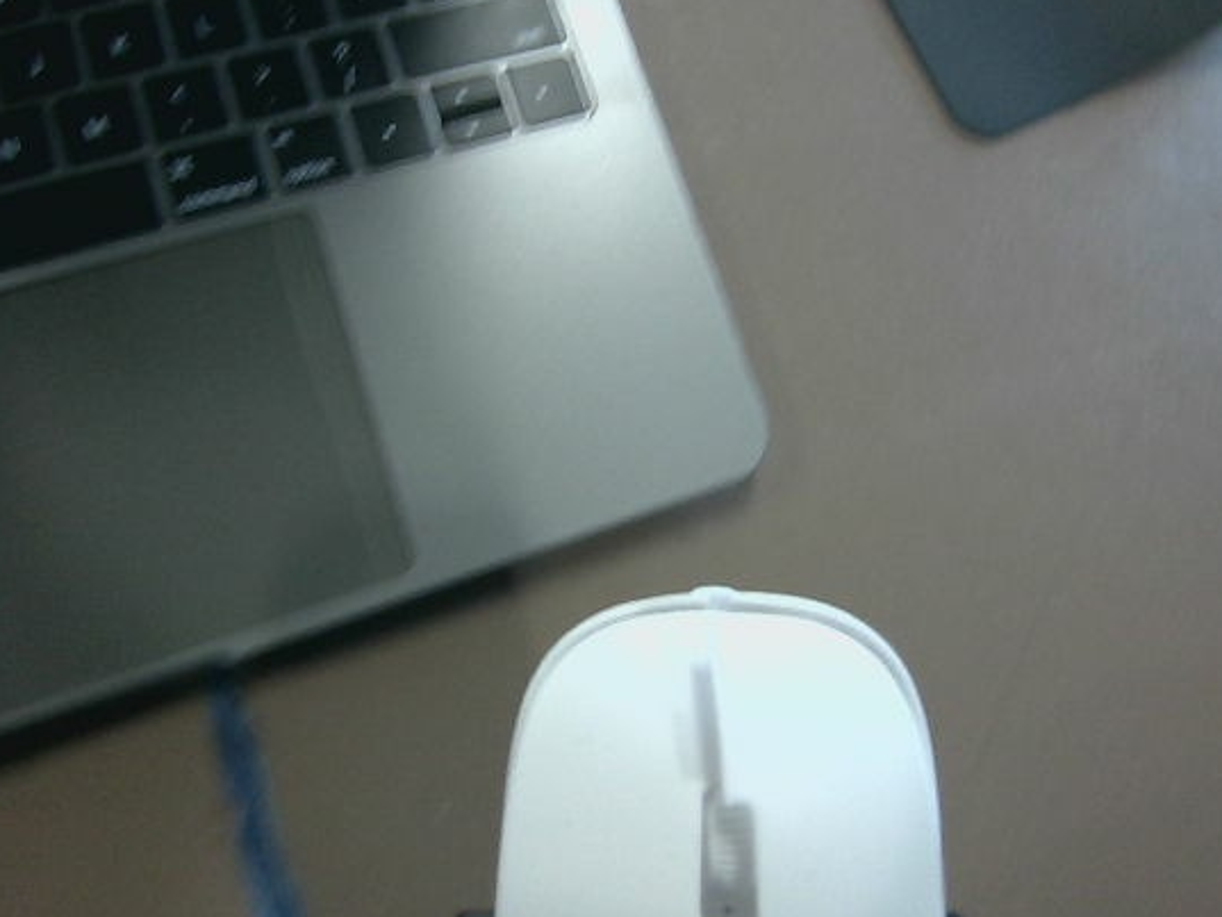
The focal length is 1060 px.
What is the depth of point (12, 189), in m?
0.237
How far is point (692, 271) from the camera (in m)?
0.258
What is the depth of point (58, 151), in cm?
24.2
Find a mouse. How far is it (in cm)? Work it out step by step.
Position in the image: (722, 772)
Opposite edges: (510, 762), (934, 762)
Size in the image = 934 − 510 = 424 px
Real size ≈ 5.7 cm
Depth = focal length × real size ÷ size in the image = 1060 × 5.7 ÷ 424 = 14.2 cm
